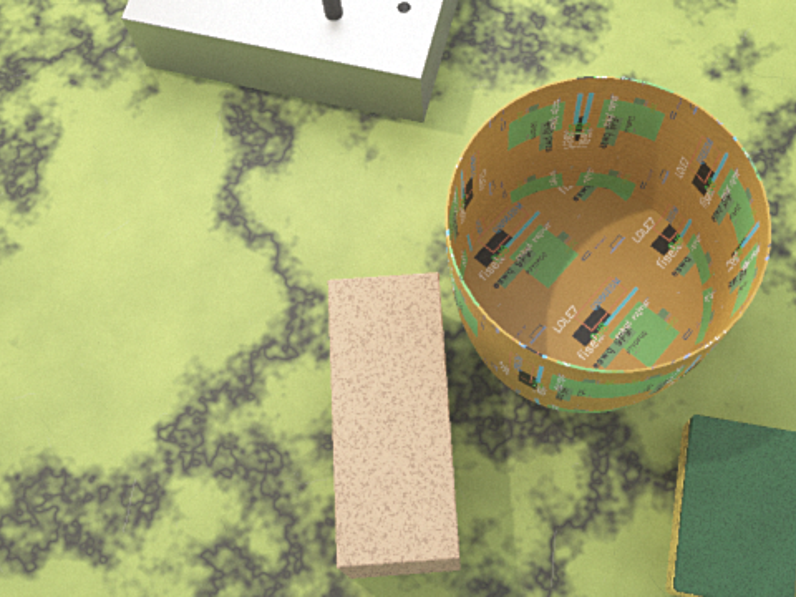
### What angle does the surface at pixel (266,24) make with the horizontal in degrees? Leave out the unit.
0

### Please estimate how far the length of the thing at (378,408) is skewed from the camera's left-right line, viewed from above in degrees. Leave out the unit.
87

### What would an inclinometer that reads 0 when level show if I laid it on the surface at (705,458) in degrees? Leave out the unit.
0

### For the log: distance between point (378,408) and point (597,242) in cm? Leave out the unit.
21.1

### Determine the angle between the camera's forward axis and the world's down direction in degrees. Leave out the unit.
20

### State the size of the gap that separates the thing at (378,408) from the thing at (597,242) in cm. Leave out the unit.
0.6

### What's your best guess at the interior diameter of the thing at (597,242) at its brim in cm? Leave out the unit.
18.2

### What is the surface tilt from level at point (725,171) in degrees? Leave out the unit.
89

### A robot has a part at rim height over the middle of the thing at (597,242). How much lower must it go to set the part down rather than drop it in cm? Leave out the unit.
12.7

